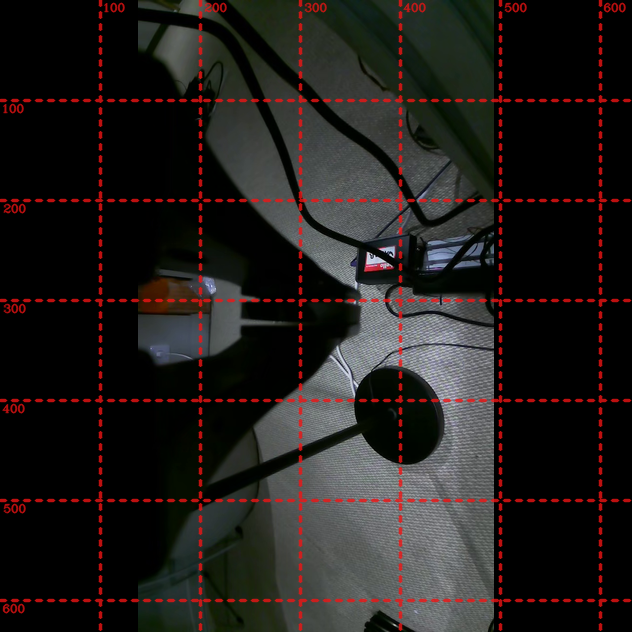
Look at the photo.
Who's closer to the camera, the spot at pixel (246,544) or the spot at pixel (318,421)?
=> the spot at pixel (318,421)
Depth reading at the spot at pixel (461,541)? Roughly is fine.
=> 497 millimetres
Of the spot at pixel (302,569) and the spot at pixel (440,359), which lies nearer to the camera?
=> the spot at pixel (440,359)
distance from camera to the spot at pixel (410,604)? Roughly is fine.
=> 565 millimetres
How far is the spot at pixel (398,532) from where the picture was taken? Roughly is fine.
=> 589 millimetres
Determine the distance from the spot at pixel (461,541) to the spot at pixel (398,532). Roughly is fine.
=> 140 millimetres
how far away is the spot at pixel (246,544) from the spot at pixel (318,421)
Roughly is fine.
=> 706 millimetres
